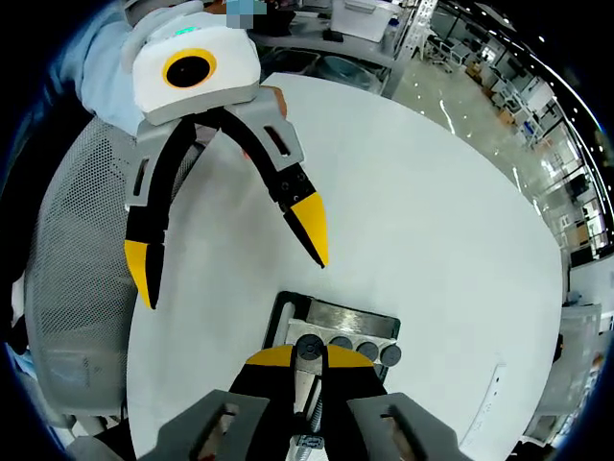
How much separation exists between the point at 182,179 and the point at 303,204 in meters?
0.210

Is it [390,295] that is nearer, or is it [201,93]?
[201,93]

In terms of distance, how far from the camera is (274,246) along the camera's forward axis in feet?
0.694

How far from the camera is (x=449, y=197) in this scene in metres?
0.258

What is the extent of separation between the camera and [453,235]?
0.240 metres

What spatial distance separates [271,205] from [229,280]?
9.6 centimetres

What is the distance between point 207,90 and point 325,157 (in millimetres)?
191

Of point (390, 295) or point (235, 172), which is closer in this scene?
point (390, 295)

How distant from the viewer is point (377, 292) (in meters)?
0.210

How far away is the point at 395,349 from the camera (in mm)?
135

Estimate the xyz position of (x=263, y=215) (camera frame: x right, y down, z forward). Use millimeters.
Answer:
(-52, -32, 219)

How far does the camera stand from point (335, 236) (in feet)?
0.725

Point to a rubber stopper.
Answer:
(310, 349)

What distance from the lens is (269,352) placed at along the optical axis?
0.089 meters

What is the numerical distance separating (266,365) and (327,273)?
14.0 cm

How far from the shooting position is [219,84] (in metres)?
0.077

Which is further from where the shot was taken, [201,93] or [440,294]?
[440,294]

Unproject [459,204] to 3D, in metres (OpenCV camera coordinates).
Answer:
(0.241, -0.065, 0.257)
